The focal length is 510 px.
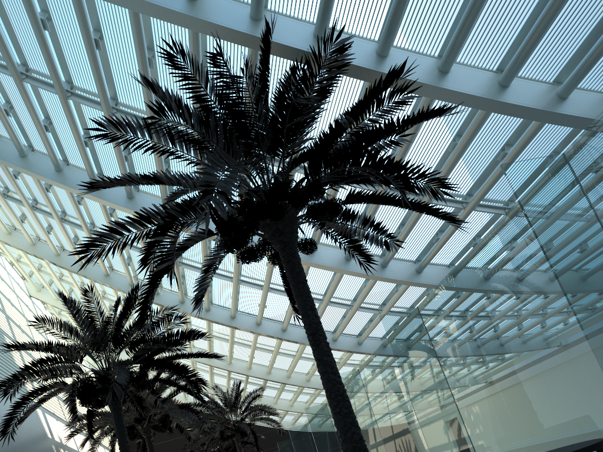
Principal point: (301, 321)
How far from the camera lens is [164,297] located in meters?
18.6

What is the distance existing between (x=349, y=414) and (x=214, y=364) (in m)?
18.7

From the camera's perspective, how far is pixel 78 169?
43.4ft

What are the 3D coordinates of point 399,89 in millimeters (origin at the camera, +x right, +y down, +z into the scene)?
(1309, -3095, 6853)

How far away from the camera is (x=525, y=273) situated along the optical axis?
4245 mm

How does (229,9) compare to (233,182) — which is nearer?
(233,182)

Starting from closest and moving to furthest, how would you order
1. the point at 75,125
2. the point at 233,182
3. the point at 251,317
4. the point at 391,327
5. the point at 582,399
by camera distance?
the point at 582,399, the point at 233,182, the point at 391,327, the point at 75,125, the point at 251,317

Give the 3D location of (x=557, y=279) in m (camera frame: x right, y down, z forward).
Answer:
(1.62, -0.27, 3.24)

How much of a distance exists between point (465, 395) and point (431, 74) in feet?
16.1

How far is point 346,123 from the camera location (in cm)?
630

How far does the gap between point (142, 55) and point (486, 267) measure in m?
7.07

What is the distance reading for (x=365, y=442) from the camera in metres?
8.41

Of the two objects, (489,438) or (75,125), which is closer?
(489,438)

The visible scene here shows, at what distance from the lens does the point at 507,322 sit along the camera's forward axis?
4614 mm

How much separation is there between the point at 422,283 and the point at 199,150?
27.9ft

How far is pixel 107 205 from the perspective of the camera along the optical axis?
13011mm

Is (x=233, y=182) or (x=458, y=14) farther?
(x=458, y=14)

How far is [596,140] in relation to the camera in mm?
3312

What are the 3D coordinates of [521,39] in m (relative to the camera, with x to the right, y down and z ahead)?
(3.18, -4.09, 7.43)

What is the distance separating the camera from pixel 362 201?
286 inches

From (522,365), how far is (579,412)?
661 millimetres

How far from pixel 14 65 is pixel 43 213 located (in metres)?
6.63

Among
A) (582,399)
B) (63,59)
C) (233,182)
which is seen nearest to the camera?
(582,399)
